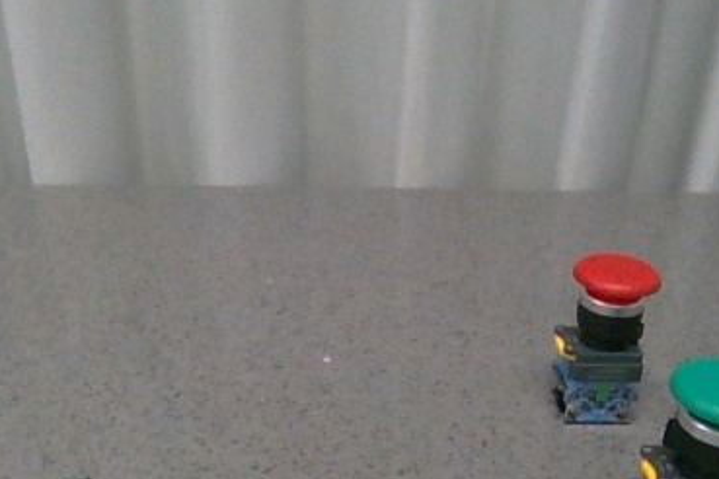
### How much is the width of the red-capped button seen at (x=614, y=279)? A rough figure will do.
about 4 centimeters

